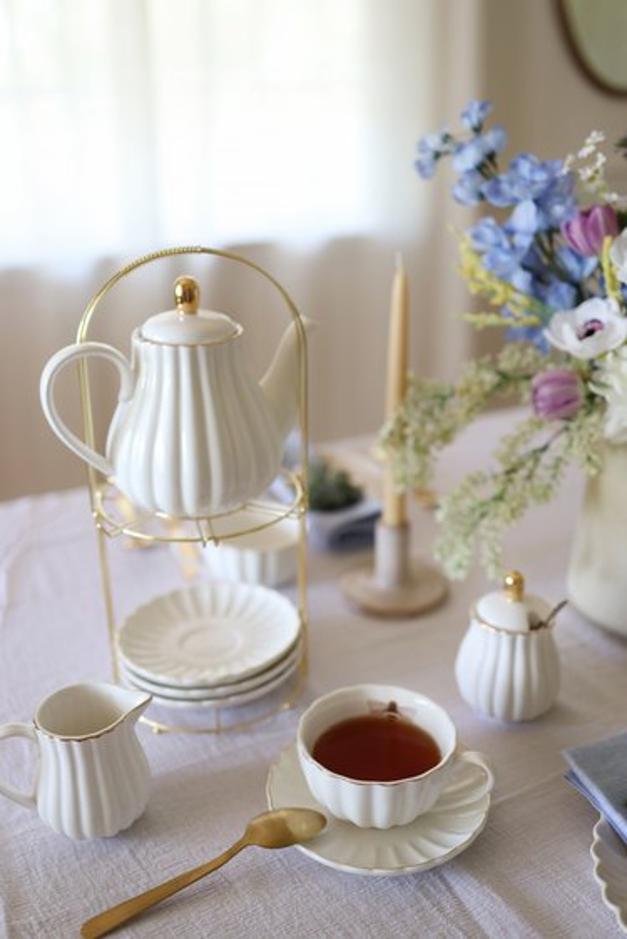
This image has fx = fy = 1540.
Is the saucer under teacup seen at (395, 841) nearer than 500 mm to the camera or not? no
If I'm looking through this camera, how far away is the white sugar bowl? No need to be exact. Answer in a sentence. The distance from the camera to the white sugar bowl is 1154 mm.
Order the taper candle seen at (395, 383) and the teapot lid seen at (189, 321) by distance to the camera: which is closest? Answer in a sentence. In this photo, of the taper candle seen at (395, 383) and the teapot lid seen at (189, 321), the one closer to the camera is the teapot lid.
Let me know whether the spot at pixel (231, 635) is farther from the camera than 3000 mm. no
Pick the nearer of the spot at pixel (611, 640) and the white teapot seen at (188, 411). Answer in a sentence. Between the spot at pixel (611, 640) and the white teapot seen at (188, 411), the one closer to the camera is the white teapot seen at (188, 411).
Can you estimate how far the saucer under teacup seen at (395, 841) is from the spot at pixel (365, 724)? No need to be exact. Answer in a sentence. As the crow flies, the spot at pixel (365, 724) to the saucer under teacup seen at (395, 841) is 91 mm.
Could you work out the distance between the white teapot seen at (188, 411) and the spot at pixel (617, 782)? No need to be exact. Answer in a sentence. The Euclidean distance from the white teapot seen at (188, 411) to the spot at pixel (617, 782) measures 399 mm.
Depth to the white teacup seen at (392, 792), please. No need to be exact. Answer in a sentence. The camera sees the white teacup seen at (392, 792) at a depth of 1018 mm.
